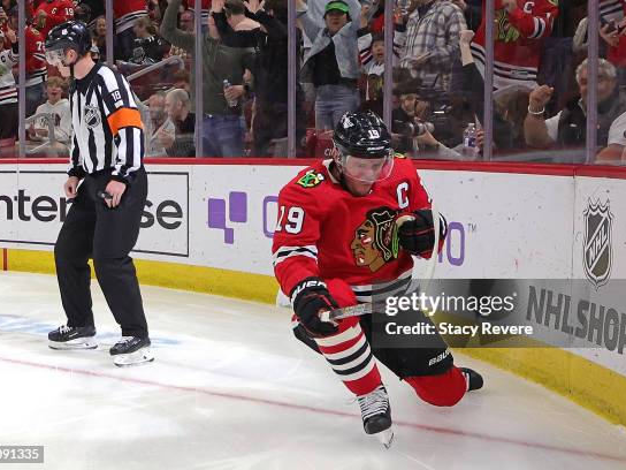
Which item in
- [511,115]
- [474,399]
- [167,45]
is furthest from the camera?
[167,45]

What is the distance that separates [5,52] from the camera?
45.4 feet

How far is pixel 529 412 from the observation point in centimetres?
606

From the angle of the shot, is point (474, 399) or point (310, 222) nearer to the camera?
point (310, 222)

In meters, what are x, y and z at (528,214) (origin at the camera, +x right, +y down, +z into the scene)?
(0.77, -0.07, 6.97)

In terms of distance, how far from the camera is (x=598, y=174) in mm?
6041

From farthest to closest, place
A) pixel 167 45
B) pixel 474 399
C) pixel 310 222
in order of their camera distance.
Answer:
pixel 167 45, pixel 474 399, pixel 310 222

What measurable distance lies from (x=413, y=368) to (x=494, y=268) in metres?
1.75

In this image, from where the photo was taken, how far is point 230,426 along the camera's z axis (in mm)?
5769

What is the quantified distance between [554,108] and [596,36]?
848mm

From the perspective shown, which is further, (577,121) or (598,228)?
(577,121)

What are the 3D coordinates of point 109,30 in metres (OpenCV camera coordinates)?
(-1.33, -1.34, 12.79)

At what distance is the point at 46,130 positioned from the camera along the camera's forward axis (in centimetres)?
1336

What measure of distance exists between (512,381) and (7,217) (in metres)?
6.94

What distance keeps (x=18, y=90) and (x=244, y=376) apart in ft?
22.7

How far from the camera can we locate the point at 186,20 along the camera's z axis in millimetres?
11944

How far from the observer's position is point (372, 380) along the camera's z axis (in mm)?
5383

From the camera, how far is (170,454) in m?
5.23

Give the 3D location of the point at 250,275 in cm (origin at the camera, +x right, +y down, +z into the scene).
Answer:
(-34, 22, 1067)

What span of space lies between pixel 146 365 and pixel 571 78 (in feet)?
6.35

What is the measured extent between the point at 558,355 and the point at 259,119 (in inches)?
193

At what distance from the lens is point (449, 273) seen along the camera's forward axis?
7.99 metres

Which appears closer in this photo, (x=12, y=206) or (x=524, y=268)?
(x=524, y=268)
